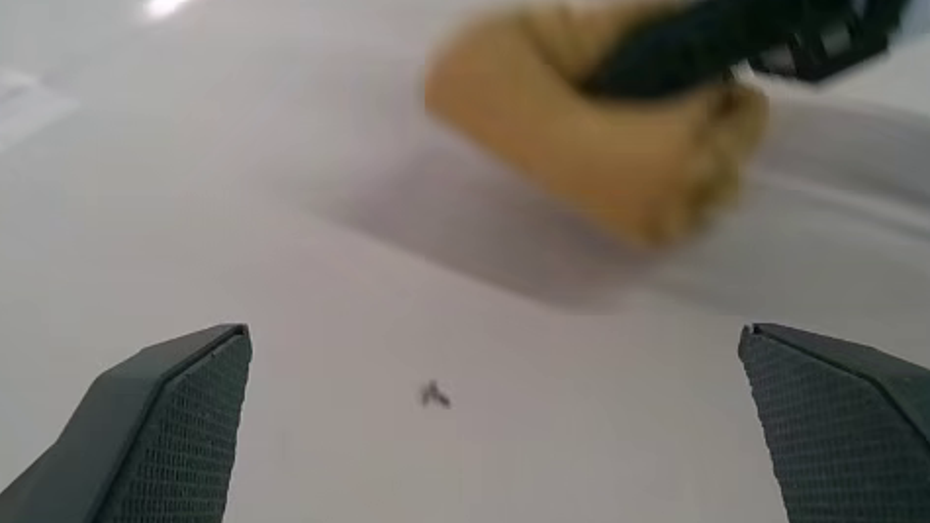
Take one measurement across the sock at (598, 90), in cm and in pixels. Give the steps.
Physical size ≈ 9.3 cm
Opposite edges: (483, 12), (736, 183)
Size in the image = sqrt((736 - 483)^2 + (183 - 12)^2) = 305 px
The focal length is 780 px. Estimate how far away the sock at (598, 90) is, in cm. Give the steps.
Depth = focal length * physical size / size in the image = 780 * 9.3 / 305 = 23.8 cm
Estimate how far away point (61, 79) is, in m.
0.315
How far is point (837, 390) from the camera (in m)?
0.082
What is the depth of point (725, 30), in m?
0.225
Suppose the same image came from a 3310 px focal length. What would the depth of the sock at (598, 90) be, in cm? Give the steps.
Depth = focal length * physical size / size in the image = 3310 * 9.3 / 305 = 100.9 cm
